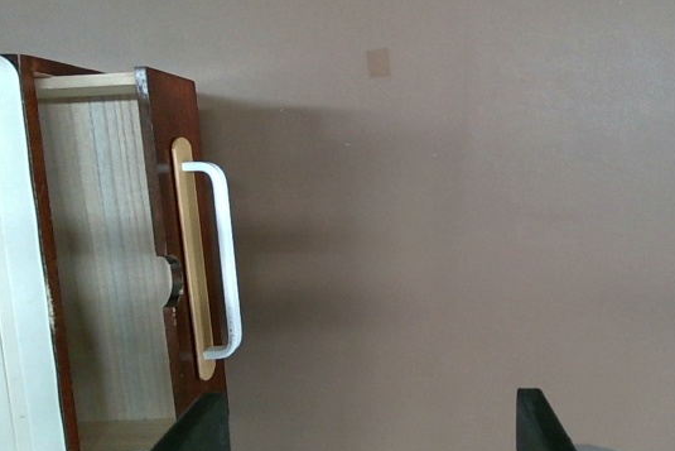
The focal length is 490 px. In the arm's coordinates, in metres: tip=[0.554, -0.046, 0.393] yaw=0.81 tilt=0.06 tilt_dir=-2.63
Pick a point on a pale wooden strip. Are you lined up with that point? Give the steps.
Pale wooden strip: pixel (86, 85)
Where the gripper would land: (410, 212)
Gap right in the image: about -0.240 m
Gap up in the image: about 0.123 m
Image right, in the arm's axes = (cos(yaw), sin(yaw)) = (cos(0.81), sin(0.81)) = (0.689, 0.724)
Image up, in the arm's axes = (-sin(yaw), cos(yaw)) = (-0.724, 0.689)
Move = gap right * image right + gap up * image up = -0.240 * (0.689, 0.724) + 0.123 * (-0.724, 0.689) = (-0.254, -0.089) m
New position = tip + move = (0.554, -0.046) + (-0.254, -0.089) = (0.300, -0.135) m
Length of the move = sqrt((-0.254)^2 + (-0.089)^2) = 0.269 m
Lined up (within 0.02 m)? 0.269 >= 0.02, so no
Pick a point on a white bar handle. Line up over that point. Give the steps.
White bar handle: pixel (215, 353)
Where the gripper would land: (410, 212)
Gap right in the image: about -0.158 m
Gap up in the image: about -0.095 m
Image right, in the arm's axes = (cos(yaw), sin(yaw)) = (cos(0.81), sin(0.81)) = (0.689, 0.724)
Image up, in the arm's axes = (-sin(yaw), cos(yaw)) = (-0.724, 0.689)
Move = gap right * image right + gap up * image up = -0.158 * (0.689, 0.724) + (-0.095) * (-0.724, 0.689) = (-0.040, -0.180) m
New position = tip + move = (0.554, -0.046) + (-0.040, -0.180) = (0.514, -0.226) m
Length of the move = sqrt((-0.040)^2 + (-0.180)^2) = 0.184 m
Lined up before moving (within 0.02 m)? 0.184 >= 0.02, so no
